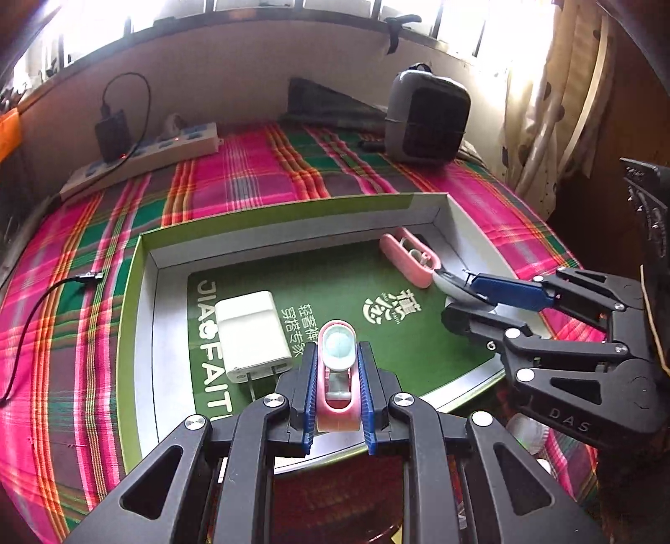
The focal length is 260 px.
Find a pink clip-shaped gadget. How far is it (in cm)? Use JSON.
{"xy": [413, 257], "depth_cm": 17.1}
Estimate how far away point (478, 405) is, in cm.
13.0
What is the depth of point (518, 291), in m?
0.134
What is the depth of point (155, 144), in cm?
25.1
